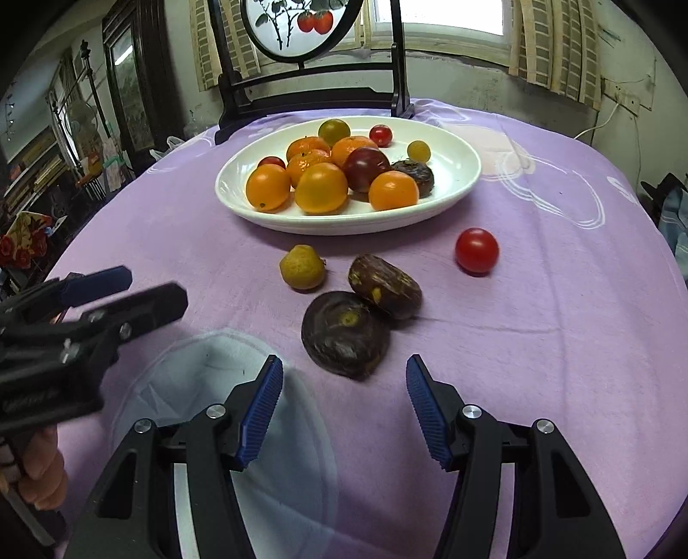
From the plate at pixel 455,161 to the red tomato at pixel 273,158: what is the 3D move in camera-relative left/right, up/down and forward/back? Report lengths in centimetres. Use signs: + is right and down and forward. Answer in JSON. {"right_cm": -18.0, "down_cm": 0.0, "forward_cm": 0.2}
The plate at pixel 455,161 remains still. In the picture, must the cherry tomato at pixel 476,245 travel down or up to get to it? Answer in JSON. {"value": "up"}
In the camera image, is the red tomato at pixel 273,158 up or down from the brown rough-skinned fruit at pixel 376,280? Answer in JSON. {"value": "up"}
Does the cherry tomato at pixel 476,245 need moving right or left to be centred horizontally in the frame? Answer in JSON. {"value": "left"}
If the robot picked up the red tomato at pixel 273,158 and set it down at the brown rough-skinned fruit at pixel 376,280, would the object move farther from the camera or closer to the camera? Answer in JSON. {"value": "closer"}
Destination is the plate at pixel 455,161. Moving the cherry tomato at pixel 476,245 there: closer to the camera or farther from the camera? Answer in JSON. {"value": "farther"}
